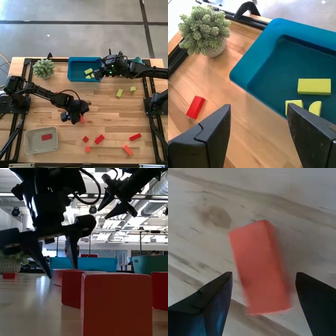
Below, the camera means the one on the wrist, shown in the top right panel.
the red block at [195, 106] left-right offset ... 14.7cm to the left
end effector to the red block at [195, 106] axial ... 27.0cm
